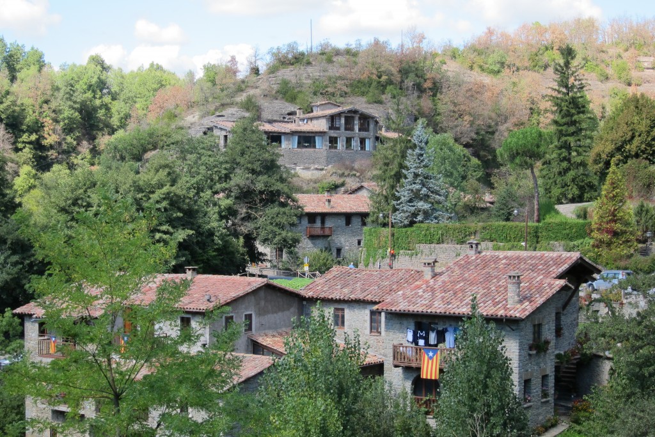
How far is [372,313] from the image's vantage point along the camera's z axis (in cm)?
3234

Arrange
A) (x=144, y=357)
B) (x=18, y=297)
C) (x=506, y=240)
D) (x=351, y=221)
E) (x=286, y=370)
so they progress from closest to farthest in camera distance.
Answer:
(x=144, y=357), (x=286, y=370), (x=18, y=297), (x=506, y=240), (x=351, y=221)

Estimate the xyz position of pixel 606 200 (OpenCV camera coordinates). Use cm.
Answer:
(1421, -91, 4328)

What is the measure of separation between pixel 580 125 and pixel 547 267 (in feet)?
91.6

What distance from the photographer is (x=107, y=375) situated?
17016 millimetres

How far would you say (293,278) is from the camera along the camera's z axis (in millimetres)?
54500

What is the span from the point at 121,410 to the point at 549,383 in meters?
17.0

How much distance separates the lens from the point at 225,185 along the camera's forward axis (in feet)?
175

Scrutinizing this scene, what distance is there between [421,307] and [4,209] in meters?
24.3

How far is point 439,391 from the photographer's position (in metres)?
27.1

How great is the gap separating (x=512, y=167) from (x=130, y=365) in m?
44.7

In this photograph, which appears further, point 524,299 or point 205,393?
point 524,299

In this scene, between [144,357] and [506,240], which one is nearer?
[144,357]

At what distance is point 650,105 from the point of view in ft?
162

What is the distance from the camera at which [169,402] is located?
16.9 m

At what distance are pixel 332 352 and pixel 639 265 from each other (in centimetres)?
2459

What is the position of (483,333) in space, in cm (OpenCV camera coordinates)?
(433, 320, 2364)

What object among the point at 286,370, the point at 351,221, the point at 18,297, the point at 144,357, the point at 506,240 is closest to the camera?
the point at 144,357

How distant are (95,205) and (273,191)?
15793 mm

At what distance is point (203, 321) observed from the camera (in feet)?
62.1

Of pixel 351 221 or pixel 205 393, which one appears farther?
pixel 351 221

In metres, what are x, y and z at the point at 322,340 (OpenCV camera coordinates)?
(-0.14, 3.23, 22.59)

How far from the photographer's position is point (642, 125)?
161 feet
